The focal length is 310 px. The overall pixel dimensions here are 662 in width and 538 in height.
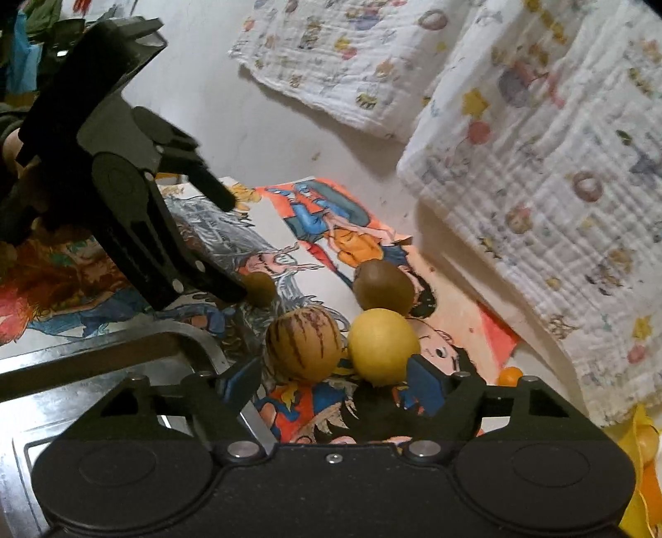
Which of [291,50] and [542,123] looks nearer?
[542,123]

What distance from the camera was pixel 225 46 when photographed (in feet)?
1.86

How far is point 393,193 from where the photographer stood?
41.4 cm

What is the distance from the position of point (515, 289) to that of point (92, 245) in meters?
0.44

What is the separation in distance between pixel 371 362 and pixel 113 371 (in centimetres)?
18.1

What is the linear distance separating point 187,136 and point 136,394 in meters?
0.22

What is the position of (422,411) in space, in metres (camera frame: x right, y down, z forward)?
(0.073, 0.106, 0.237)

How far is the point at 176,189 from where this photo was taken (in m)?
0.29

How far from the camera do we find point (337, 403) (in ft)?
0.71

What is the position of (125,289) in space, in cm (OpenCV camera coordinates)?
(-16.4, 0.4, 20.2)

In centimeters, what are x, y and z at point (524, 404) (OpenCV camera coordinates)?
(5.2, 3.3, 6.9)

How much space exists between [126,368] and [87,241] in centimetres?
14.0

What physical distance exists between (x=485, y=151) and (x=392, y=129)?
0.447 feet

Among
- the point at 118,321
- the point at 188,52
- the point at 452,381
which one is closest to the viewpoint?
the point at 452,381

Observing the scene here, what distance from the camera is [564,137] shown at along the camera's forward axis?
226 millimetres

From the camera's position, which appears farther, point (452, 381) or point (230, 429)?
point (452, 381)

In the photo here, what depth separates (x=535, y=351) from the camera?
0.33 m

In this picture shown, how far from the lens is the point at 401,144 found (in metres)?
0.38

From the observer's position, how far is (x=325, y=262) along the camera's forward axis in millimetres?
334

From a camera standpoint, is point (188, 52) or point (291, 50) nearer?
point (291, 50)

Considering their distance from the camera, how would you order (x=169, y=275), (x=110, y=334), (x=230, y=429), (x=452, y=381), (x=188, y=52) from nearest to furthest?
(x=230, y=429) → (x=452, y=381) → (x=169, y=275) → (x=110, y=334) → (x=188, y=52)

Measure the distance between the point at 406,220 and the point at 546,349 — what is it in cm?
25.4

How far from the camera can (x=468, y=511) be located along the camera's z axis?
0.04 meters
